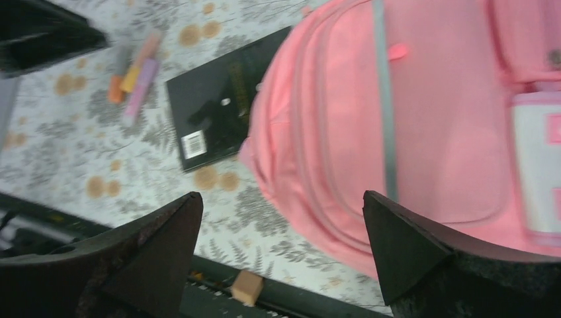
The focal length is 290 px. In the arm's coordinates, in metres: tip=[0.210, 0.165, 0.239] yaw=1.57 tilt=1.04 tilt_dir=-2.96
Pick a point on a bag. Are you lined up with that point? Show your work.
Bag: pixel (314, 152)
Where the gripper would land if lowered straight down: (324, 199)
Gap right in the picture ~ -0.008 m
Gap up in the picture ~ 0.045 m
Picture right, in the arm's axes = (cos(yaw), sin(yaw)) = (cos(1.57), sin(1.57)) = (0.001, 1.000)
Picture up, in the arm's axes = (-sin(yaw), cos(yaw)) = (-1.000, 0.001)
Move = gap right * picture right + gap up * picture up = -0.008 * (0.001, 1.000) + 0.045 * (-1.000, 0.001) = (-0.045, -0.008) m
Target = tip + move = (0.210, 0.165) + (-0.045, -0.008) = (0.165, 0.157) m
Distance to move = sqrt((-0.045)**2 + (-0.008)**2) = 0.046 m
Lined up (within 0.02 m)? 0.046 >= 0.02, so no
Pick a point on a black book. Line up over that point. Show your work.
Black book: pixel (213, 92)
Where the gripper would land if lowered straight down: (324, 199)
Gap right in the picture ~ -0.175 m
Gap up in the picture ~ 0.159 m
Picture right, in the arm's axes = (cos(yaw), sin(yaw)) = (cos(1.57), sin(1.57)) = (0.001, 1.000)
Picture up, in the arm's axes = (-sin(yaw), cos(yaw)) = (-1.000, 0.001)
Move = gap right * picture right + gap up * picture up = -0.175 * (0.001, 1.000) + 0.159 * (-1.000, 0.001) = (-0.159, -0.175) m
Target = tip + move = (0.210, 0.165) + (-0.159, -0.175) = (0.051, -0.010) m
Distance to move = sqrt((-0.159)**2 + (-0.175)**2) = 0.236 m
Already lined up (within 0.02 m)? 0.236 >= 0.02, so no
